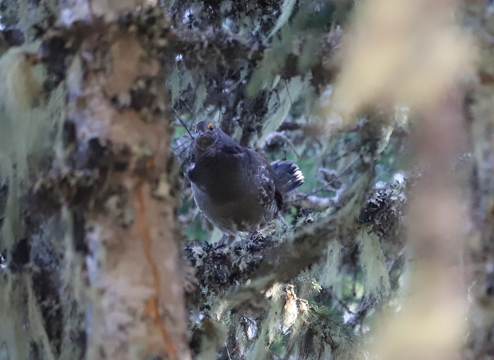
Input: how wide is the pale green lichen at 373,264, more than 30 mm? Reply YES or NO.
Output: YES
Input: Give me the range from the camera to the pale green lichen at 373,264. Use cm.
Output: 188.5 cm
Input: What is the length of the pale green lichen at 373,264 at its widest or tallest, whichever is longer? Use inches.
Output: 6.7 in
